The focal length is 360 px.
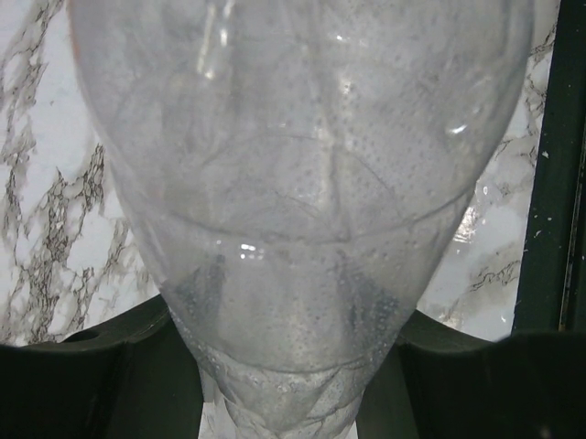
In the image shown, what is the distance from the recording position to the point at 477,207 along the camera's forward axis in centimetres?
27.8

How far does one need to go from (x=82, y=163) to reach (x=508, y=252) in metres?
0.39

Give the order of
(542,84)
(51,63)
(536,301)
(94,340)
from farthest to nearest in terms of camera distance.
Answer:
(51,63)
(542,84)
(536,301)
(94,340)

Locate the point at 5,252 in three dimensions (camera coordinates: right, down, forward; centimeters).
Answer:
(-28.1, 2.8, 34.4)

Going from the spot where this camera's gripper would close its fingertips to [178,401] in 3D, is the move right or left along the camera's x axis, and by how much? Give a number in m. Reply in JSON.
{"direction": "left", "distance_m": 0.025}

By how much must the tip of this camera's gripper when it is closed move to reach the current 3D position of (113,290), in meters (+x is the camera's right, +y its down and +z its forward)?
(-0.157, 0.041, 0.169)

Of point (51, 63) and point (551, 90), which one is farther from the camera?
point (51, 63)

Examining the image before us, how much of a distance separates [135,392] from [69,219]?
0.33 metres

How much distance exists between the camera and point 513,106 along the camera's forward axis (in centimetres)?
28.6

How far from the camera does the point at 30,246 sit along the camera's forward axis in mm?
340

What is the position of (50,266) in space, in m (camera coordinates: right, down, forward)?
(-0.230, 0.040, 0.333)

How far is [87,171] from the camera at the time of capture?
1.126ft

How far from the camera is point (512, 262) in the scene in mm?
267

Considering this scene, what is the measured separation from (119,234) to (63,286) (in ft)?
0.23

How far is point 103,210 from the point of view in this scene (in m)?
0.33

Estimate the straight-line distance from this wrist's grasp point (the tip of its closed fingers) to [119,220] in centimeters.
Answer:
23.8

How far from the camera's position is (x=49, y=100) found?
36.6 cm

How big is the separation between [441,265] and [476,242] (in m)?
0.03

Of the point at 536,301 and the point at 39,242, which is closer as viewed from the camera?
the point at 536,301

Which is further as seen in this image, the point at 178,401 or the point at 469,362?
the point at 178,401

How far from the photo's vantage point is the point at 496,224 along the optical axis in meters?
0.27

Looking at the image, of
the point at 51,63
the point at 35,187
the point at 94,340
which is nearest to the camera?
the point at 94,340

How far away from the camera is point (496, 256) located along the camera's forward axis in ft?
0.89

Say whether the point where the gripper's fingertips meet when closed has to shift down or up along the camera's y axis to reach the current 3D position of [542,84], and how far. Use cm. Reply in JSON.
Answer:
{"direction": "up", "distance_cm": 13.1}

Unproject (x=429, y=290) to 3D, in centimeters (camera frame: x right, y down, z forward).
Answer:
(10.3, 5.1, 27.5)

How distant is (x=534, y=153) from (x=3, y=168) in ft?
1.61

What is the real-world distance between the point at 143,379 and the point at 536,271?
0.29 metres
